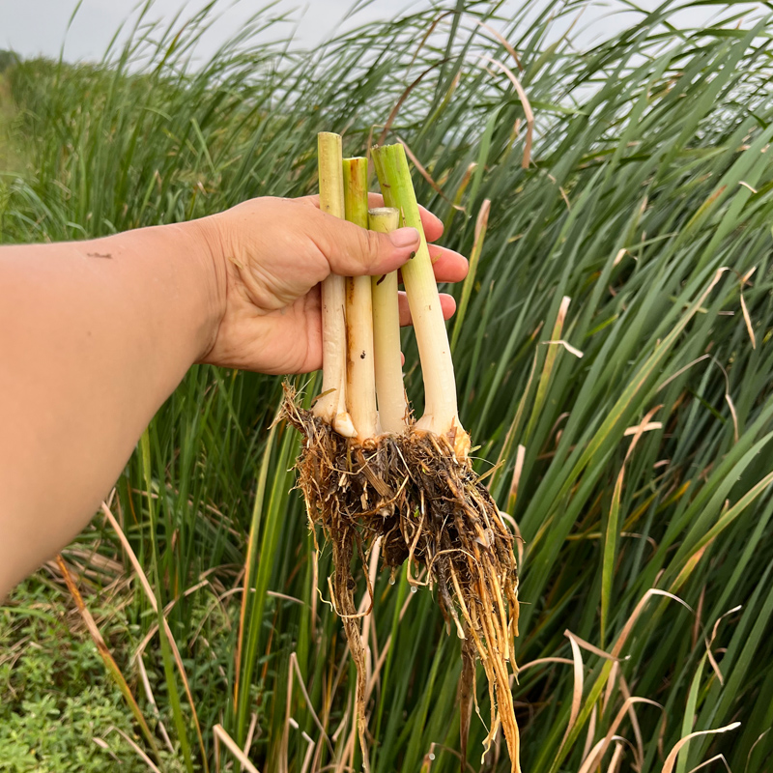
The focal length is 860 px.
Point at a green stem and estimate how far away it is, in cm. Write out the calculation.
Location: (422, 304)
Edge pixels: (390, 145), (457, 452)
Size in the image = √((457 − 390)² + (452 − 145)²) = 314 px
Physical size ≈ 13.5 cm
Distance from the camera = focal length × physical size / size in the image = 860 × 13.5 / 314 = 37.0 cm
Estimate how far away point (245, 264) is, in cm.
38.2
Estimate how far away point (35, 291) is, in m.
0.29
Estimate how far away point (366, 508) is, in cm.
36.6
